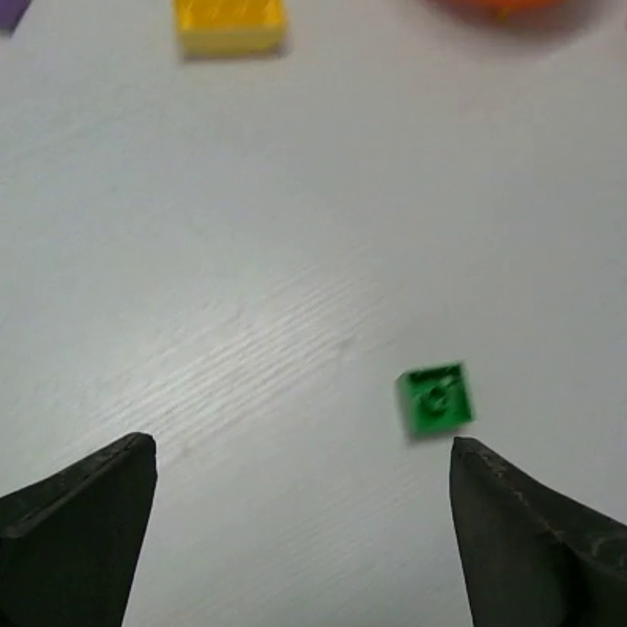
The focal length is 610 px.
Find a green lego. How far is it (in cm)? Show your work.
Position in the image: (432, 392)
Endpoints: (402, 406), (466, 392)
Size in the image = √((466 − 402)² + (406 − 392)²) = 66 px
Actual size ≈ 3.5 cm
Depth = focal length × actual size ÷ size in the image = 610 × 3.5 ÷ 66 = 32.3 cm
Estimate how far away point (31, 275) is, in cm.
32.4
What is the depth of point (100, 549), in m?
0.12
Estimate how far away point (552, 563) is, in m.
0.08
